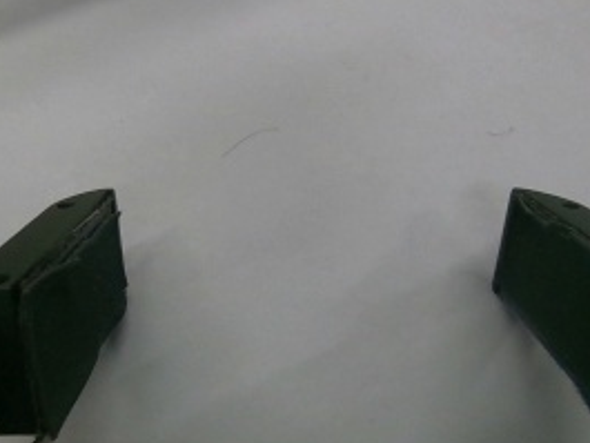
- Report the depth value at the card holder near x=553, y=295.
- I don't see the card holder anywhere in the frame.
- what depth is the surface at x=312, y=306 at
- 10.2 centimetres.
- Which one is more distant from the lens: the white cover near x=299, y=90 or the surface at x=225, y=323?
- The white cover near x=299, y=90.
